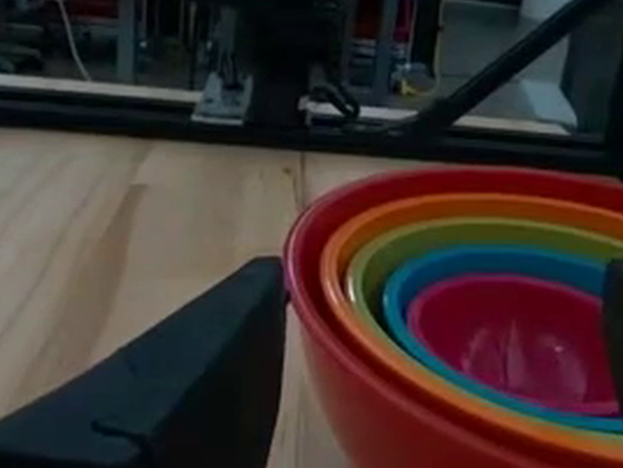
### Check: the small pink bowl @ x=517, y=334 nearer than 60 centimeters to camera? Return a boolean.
True

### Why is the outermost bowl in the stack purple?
The outermost bowl is actually red, not purple.

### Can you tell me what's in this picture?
A stack of colorful nested bowls sits between dark gripper fingers over a wooden surface, with a dark metal frame and a dim, cluttered room behind.

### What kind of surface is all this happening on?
It looks like a light wooden tabletop with visible grain.

